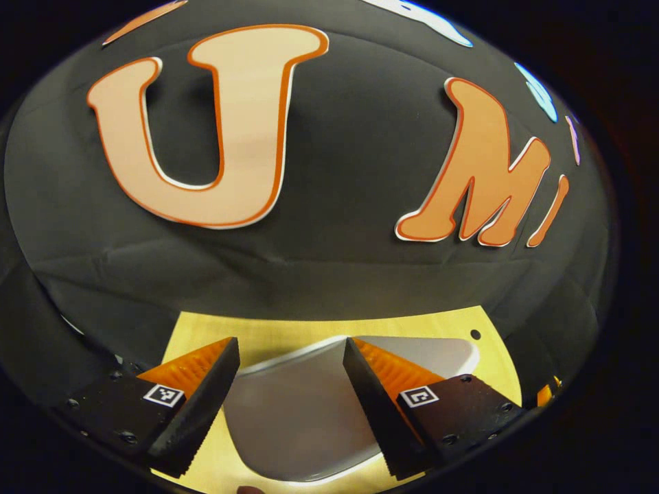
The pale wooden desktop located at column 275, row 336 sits 0.577 m from the camera.
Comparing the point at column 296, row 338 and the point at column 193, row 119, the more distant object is the point at column 296, row 338.
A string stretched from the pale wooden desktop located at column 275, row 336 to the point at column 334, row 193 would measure 0.503 m.
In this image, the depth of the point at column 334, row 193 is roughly 0.281 m.
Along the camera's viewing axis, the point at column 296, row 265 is 0.388 m out.
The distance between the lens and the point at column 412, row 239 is 0.362 m.
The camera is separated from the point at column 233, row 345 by 0.129 m.
